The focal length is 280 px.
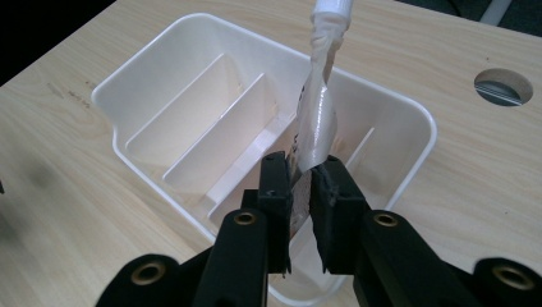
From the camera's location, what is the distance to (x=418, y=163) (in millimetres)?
154

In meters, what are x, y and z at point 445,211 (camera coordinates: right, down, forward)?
(0.143, 0.048, 0.225)

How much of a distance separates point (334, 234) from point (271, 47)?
182mm

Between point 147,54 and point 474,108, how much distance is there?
30.7cm

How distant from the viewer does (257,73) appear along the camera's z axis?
261 millimetres

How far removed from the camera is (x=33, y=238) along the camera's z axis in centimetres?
27.3

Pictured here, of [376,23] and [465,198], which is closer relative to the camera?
[465,198]

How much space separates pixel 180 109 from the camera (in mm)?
254

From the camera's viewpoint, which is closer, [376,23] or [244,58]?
[244,58]

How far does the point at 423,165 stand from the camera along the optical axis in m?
0.247

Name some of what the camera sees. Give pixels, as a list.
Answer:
- squeeze bottle (318, 118)

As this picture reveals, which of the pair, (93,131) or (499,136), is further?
(93,131)

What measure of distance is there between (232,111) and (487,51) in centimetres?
28.1

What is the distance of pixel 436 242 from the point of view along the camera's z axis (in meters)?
0.216

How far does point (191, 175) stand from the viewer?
233 millimetres

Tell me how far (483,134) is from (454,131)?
0.95 inches

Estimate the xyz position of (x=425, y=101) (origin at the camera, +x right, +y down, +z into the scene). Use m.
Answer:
(0.155, -0.052, 0.277)

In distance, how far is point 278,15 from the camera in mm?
376
